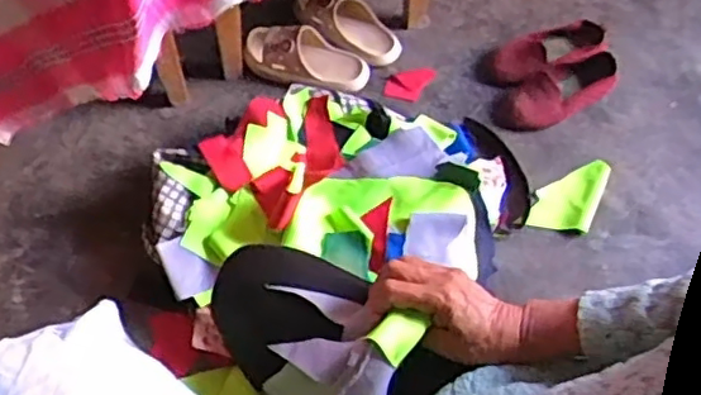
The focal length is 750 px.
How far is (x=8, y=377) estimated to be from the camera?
0.564 meters

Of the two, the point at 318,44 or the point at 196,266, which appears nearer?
the point at 196,266

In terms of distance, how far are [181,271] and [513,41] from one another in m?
0.688

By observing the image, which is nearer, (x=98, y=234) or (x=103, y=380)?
(x=103, y=380)

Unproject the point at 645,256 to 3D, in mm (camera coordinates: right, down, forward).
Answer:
(440, 88, 1114)

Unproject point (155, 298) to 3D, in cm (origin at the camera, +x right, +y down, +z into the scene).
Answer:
(-28.6, 14.7, 109.2)

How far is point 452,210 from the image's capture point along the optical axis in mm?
1040

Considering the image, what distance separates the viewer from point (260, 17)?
51.13 inches

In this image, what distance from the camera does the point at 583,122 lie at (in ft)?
4.058

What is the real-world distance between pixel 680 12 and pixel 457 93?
44.5 cm

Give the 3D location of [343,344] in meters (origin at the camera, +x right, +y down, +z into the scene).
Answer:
(-0.005, 0.113, 0.570)

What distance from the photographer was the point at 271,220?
104.0cm

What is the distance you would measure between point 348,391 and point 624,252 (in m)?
0.699

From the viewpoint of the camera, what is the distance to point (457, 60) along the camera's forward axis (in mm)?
1310

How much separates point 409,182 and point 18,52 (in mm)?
569

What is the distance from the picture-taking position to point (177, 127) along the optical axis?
1.226 m

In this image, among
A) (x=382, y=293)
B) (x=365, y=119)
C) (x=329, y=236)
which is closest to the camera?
(x=382, y=293)

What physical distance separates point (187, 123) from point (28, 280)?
0.347m

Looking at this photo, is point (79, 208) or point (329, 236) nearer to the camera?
point (329, 236)

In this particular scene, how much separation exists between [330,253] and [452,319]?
1.559 feet

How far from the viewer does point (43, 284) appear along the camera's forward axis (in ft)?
3.516

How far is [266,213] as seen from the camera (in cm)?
105.2

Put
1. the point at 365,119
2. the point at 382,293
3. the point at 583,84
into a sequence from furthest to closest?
the point at 583,84, the point at 365,119, the point at 382,293
